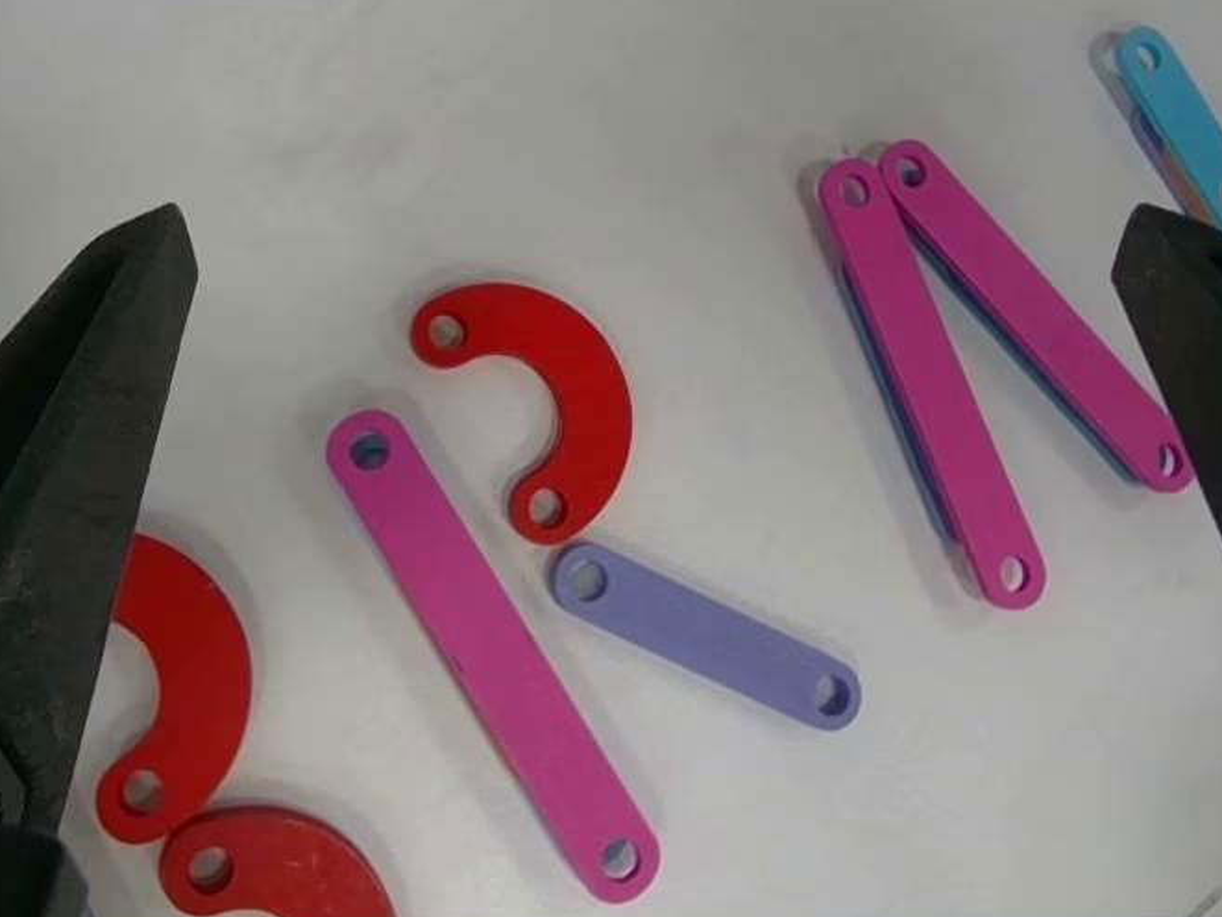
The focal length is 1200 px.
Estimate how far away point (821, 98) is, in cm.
34.8
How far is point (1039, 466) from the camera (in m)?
0.338
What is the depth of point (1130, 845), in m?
0.319
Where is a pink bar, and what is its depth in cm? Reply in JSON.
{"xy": [516, 696], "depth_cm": 27.8}
